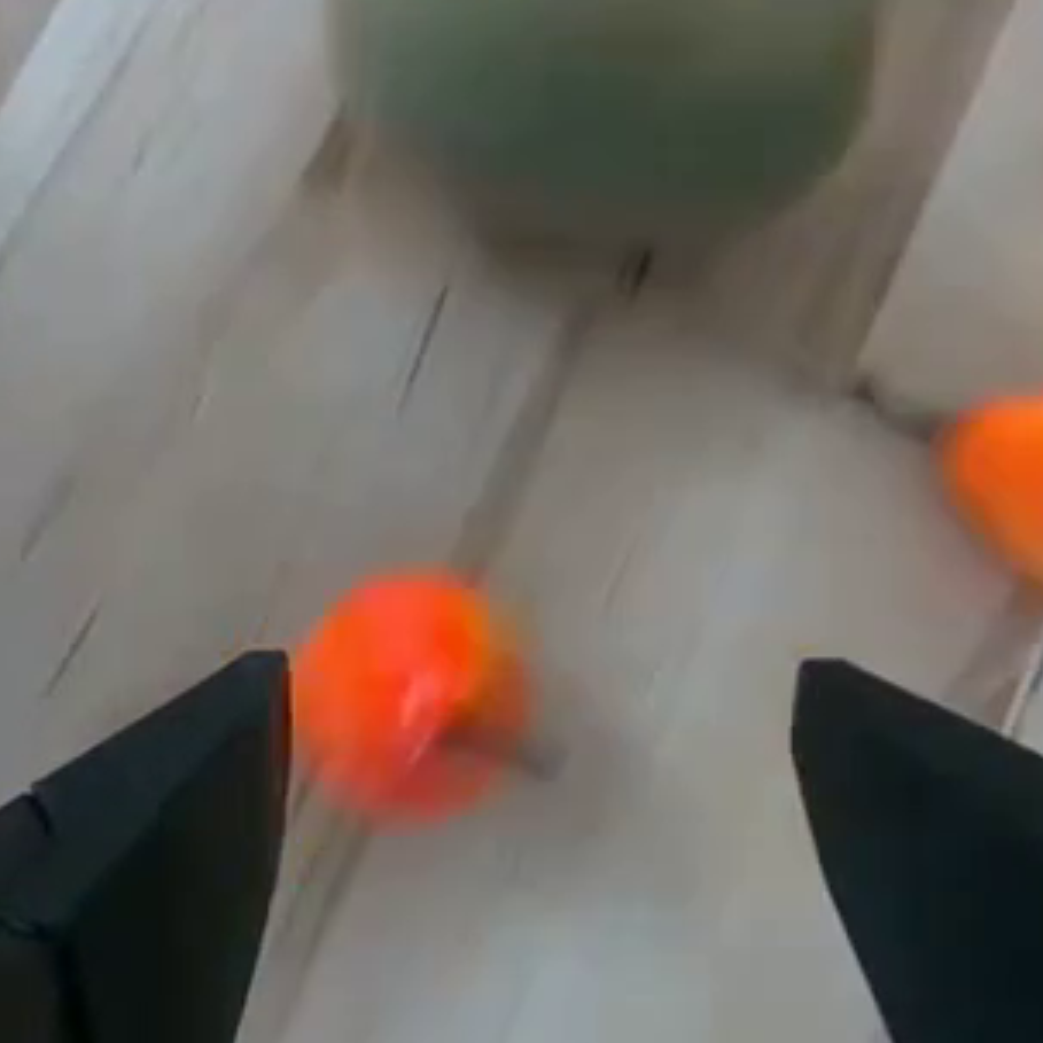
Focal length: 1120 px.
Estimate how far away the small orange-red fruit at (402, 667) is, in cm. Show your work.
Actual size ≈ 3.2 cm
Edges: (386, 574), (428, 819)
Apparent size = √((428 - 386)² + (819 - 574)²) = 249 px
Distance = focal length · actual size / apparent size = 1120 · 3.2 / 249 = 14.4 cm
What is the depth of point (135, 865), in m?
0.067
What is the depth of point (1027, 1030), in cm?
7.0
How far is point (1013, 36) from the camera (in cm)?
17.8
